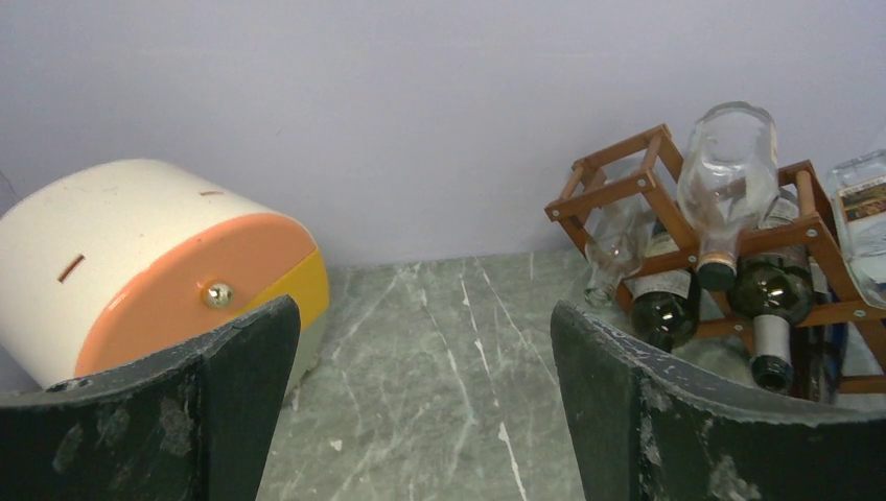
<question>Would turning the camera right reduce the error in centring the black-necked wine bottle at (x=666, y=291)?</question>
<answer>Yes.</answer>
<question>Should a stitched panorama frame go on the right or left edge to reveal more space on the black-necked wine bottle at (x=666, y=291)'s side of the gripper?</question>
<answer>Right.</answer>
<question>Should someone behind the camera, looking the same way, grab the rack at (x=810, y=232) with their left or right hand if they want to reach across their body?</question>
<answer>Left.</answer>
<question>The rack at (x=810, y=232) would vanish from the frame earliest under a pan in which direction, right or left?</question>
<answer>Left.</answer>
